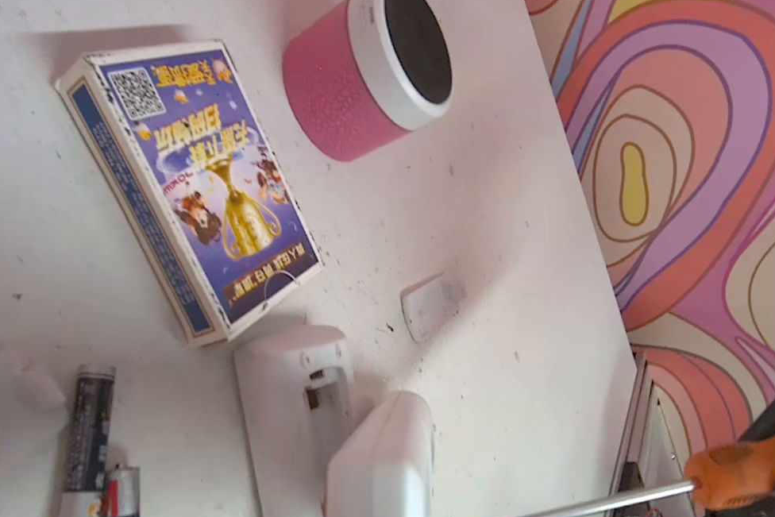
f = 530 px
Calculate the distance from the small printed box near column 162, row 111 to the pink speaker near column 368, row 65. Just about 9.0 cm.
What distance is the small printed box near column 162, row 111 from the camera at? It's roughly 17.1 cm from the lens.
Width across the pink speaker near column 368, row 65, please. About 7.7 cm across.
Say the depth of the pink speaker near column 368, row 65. Looks like 22.1 cm.
